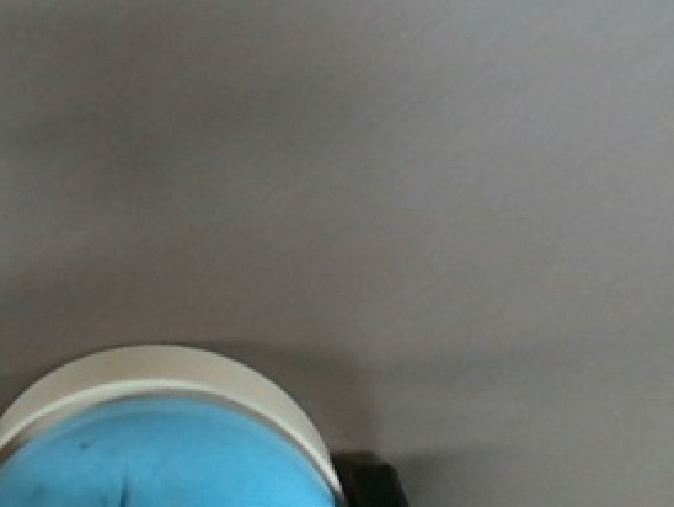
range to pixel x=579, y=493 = 16.7 centimetres
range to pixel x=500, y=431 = 16.2 centimetres
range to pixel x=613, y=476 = 16.7 centimetres
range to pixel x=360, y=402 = 15.8 centimetres
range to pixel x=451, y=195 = 15.0 centimetres
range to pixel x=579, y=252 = 15.5 centimetres
